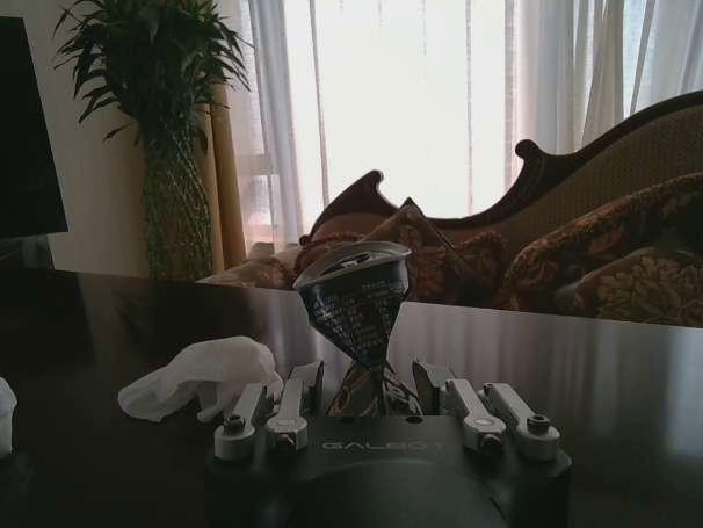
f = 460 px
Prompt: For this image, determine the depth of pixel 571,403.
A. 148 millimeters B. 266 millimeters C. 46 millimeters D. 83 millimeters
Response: B.

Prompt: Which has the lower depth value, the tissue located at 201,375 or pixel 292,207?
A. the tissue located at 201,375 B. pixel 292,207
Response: A.

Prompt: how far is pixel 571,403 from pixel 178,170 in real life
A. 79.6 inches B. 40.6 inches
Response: A.

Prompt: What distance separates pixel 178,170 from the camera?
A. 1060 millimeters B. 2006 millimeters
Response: B.

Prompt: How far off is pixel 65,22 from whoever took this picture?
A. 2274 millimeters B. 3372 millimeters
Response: A.

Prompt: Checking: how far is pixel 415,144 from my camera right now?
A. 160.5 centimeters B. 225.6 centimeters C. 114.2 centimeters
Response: B.

